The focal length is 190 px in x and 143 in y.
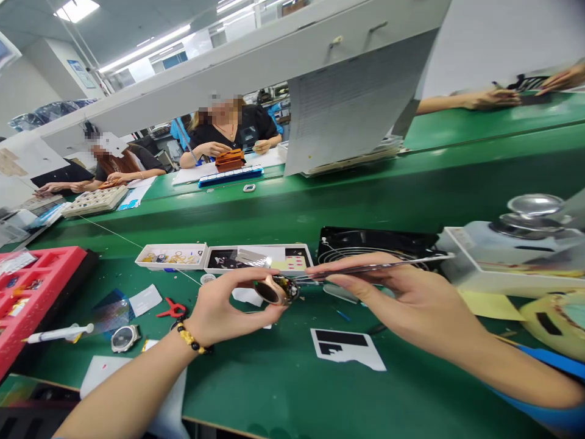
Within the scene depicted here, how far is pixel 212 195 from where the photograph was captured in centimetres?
67.9

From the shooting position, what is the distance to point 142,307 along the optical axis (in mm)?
302

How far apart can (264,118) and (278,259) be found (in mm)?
937

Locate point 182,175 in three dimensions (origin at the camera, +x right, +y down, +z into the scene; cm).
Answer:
(-50.6, -30.2, 84.8)

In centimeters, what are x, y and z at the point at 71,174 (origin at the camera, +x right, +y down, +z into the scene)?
(-143.2, -44.1, 81.2)

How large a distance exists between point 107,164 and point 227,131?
0.803 meters

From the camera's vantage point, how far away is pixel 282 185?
2.297 feet

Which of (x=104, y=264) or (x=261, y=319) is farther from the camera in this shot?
(x=104, y=264)

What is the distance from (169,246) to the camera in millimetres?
419

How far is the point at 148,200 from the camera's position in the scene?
2.240 ft

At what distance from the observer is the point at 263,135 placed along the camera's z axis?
106.5cm

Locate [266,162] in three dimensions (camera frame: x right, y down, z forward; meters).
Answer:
(-0.093, -0.307, 0.824)

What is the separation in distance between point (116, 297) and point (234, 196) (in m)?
0.534

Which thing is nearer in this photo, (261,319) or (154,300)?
(261,319)

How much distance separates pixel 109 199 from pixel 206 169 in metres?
0.523

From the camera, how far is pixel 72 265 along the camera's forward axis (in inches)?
10.46

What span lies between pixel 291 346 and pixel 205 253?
0.769 feet

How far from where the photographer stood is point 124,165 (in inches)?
33.74

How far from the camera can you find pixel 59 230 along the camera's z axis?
1.852 ft

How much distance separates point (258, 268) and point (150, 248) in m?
0.347
